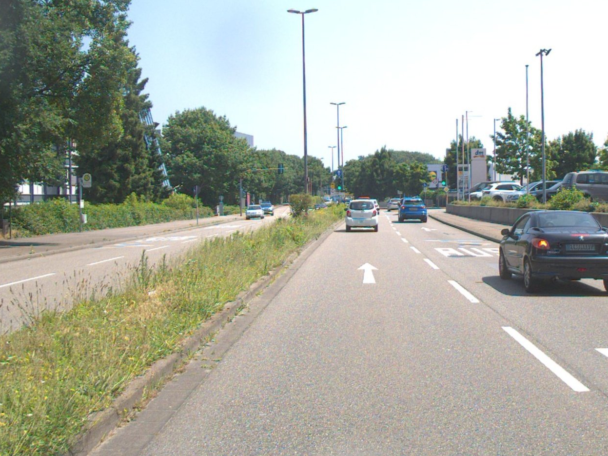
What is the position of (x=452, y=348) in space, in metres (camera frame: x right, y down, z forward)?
(1.56, 1.21, 8.25)

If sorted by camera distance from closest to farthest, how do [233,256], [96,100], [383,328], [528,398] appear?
[528,398]
[383,328]
[233,256]
[96,100]

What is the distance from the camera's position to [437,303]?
39.0 feet

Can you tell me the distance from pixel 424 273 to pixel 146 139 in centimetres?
6603

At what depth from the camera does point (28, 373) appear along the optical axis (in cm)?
548

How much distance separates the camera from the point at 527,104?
4023 cm

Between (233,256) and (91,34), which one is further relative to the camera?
(91,34)

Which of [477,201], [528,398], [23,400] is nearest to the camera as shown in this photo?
[23,400]

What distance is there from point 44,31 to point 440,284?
2052cm

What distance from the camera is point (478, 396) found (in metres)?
6.17

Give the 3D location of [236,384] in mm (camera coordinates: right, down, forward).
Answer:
(-557, 1243, 6713)

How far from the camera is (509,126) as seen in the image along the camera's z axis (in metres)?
76.8

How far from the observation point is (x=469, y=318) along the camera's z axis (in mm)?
10357

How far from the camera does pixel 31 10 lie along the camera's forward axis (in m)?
29.2

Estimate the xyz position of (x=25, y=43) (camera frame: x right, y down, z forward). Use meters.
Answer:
(-9.73, -6.16, 28.37)

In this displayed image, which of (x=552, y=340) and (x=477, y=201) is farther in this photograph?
(x=477, y=201)

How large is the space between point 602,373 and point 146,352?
401 centimetres

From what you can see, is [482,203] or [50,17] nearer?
[50,17]

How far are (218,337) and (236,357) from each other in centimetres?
114

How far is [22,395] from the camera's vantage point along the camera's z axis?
523 centimetres

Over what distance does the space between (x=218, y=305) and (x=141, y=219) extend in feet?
163

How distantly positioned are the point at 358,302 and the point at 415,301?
94 centimetres

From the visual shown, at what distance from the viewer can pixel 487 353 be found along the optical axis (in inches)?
309
